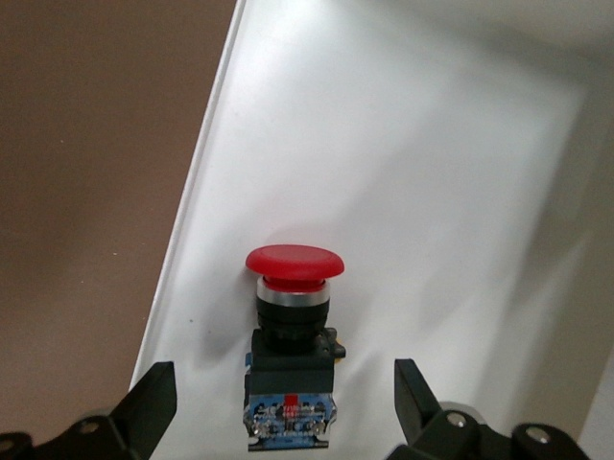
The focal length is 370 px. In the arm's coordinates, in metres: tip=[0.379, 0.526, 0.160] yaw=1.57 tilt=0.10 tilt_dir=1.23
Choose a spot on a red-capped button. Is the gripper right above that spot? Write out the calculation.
Red-capped button: pixel (291, 350)
Where the gripper would land: (284, 366)
Offset right in the image: about 0.002 m
Offset up in the image: about 0.018 m
Image right, in the arm's axes = (cos(yaw), sin(yaw)) = (cos(1.57), sin(1.57)) = (0.001, 1.000)
Image up, in the arm's axes = (-sin(yaw), cos(yaw)) = (-1.000, 0.001)
Move = offset right * image right + offset up * image up = 0.002 * (0.001, 1.000) + 0.018 * (-1.000, 0.001) = (-0.018, 0.002) m
New position = tip + move = (0.379, 0.526) + (-0.018, 0.002) = (0.361, 0.528) m
Distance to move = sqrt((-0.018)^2 + 0.002^2) = 0.018 m
Lined up (within 0.02 m)? 0.018 < 0.02, so yes
